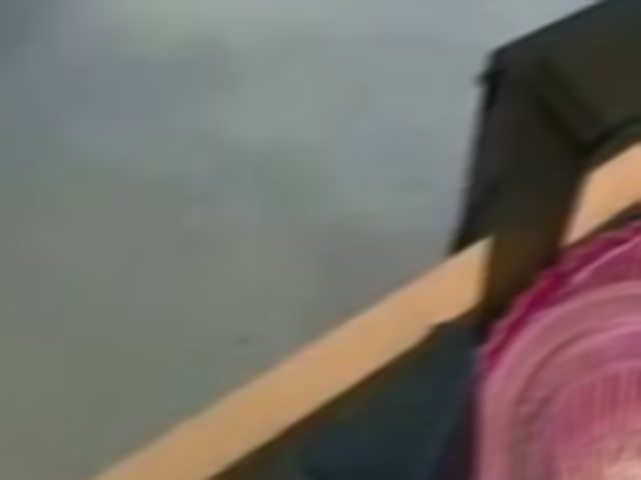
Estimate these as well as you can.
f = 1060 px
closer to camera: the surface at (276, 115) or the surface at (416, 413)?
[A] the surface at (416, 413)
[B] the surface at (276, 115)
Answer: [A] the surface at (416, 413)
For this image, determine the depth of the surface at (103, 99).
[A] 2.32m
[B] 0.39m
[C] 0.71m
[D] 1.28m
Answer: [D] 1.28m
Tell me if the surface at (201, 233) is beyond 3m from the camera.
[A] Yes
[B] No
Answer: [B] No
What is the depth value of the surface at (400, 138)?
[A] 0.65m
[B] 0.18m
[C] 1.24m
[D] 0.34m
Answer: [C] 1.24m
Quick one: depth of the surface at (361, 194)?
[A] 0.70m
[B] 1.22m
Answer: [B] 1.22m
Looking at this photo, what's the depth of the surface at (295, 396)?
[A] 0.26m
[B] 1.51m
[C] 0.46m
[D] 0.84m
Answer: [A] 0.26m
